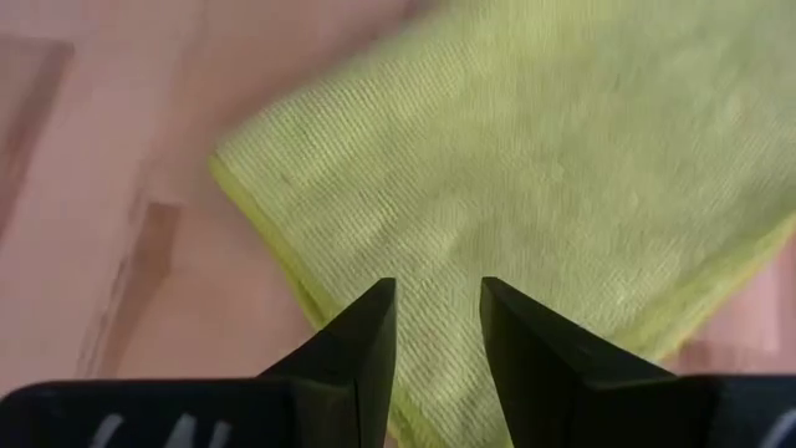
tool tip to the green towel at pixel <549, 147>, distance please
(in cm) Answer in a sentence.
The Euclidean distance from the gripper fingertips to the green towel at pixel <549, 147> is 7.5 cm.
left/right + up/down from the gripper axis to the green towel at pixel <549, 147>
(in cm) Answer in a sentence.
To center the green towel at pixel <549, 147> on the tool axis, the gripper moves 4.5 cm to the right and 3.1 cm up.
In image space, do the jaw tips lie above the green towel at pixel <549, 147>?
No.
